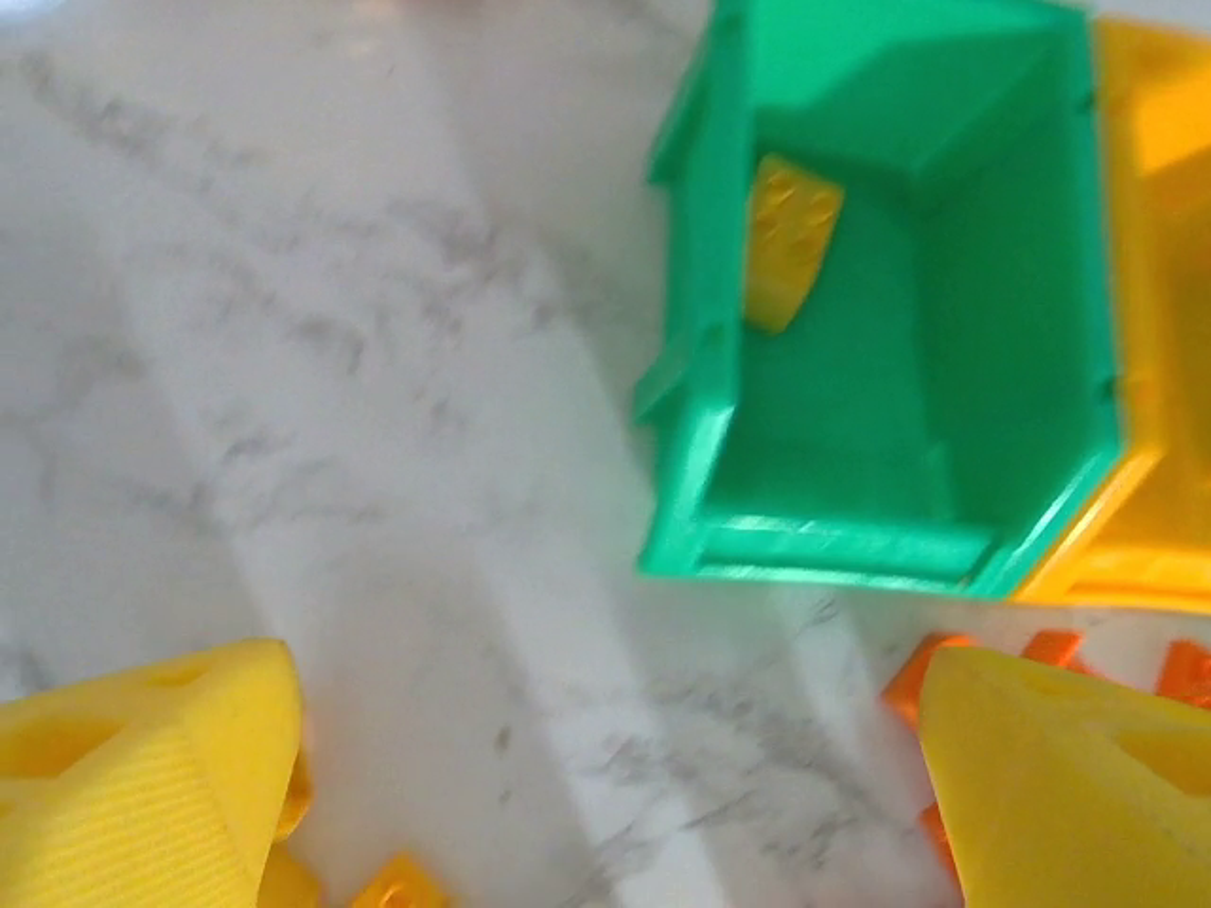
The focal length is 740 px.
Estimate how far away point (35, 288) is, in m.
0.224
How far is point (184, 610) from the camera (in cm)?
21.6
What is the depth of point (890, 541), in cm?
21.8
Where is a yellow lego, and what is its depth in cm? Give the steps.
Location: (791, 207)
Edges: (754, 324), (805, 170)
Size in the image = sqrt((805 - 754)^2 + (324 - 170)^2) = 162 px
Real size ≈ 5.6 cm
Distance from the camera = focal length * real size / size in the image = 740 * 5.6 / 162 = 25.6 cm
